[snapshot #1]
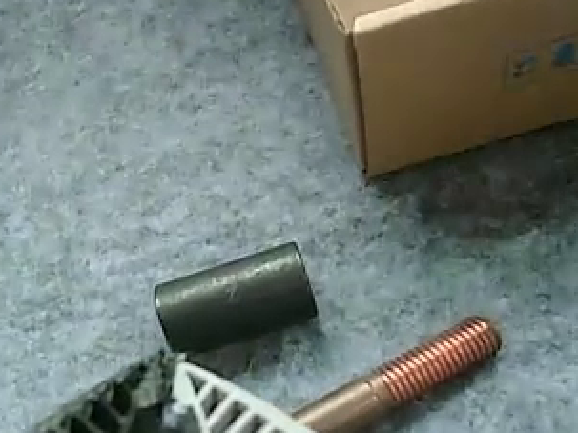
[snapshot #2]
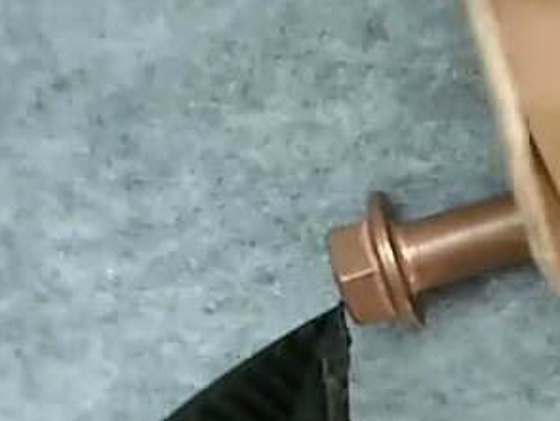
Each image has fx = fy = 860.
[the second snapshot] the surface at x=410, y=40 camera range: 5 inches
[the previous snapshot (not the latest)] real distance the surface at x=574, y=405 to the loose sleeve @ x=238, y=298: 3 inches
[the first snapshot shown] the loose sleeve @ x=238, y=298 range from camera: 7 inches
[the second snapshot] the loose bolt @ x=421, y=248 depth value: 5 inches
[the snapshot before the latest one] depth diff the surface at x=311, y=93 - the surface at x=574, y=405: 2 inches
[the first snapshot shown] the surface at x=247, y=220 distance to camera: 9 inches
